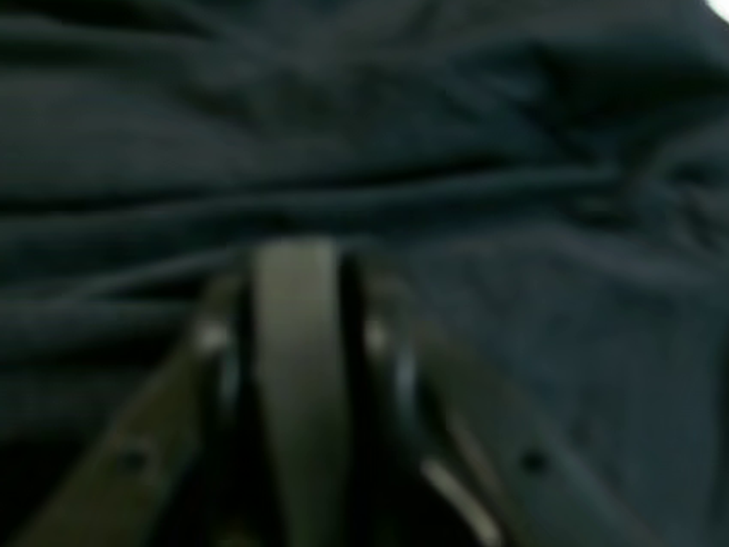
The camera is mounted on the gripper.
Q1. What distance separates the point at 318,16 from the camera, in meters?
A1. 0.301 m

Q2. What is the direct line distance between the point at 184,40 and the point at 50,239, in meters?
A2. 0.079 m

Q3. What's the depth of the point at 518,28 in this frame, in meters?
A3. 0.261 m

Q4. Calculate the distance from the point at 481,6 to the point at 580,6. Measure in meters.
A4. 0.029 m

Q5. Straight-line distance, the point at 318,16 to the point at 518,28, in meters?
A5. 0.069 m

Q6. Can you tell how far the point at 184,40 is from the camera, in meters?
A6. 0.291 m

